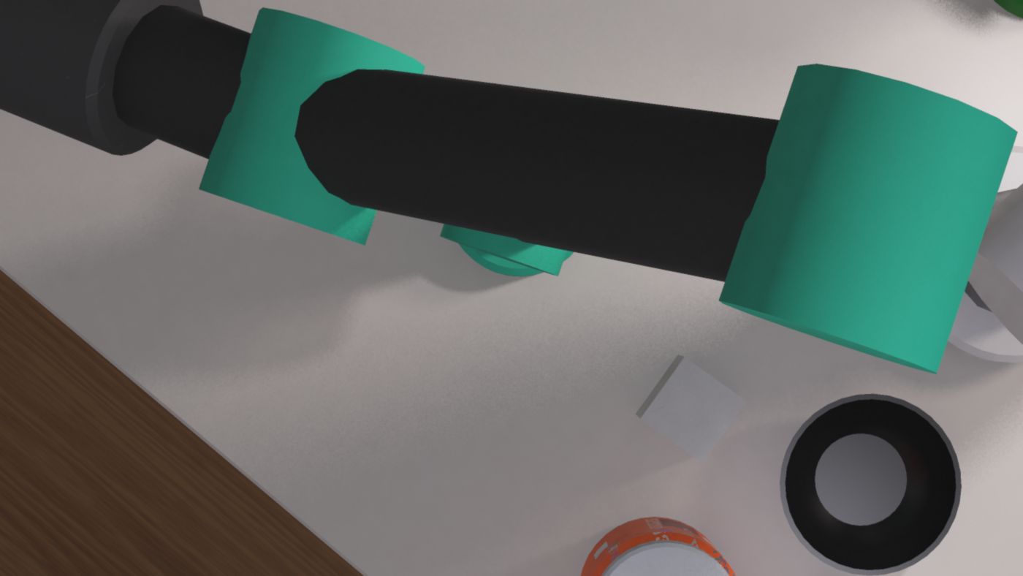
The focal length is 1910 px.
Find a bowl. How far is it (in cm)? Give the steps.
Pixel: (870, 484)
Opposite edges: (830, 565), (911, 403)
Size in pixels = √((911 − 830)² + (565 − 403)²) = 181 px
Real size ≈ 10.0 cm
Depth = focal length × real size / size in pixels = 1910 × 10.0 / 181 = 105.5 cm
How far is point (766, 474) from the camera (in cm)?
108.6
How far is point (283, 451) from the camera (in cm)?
108.6
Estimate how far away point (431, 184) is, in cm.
61.2
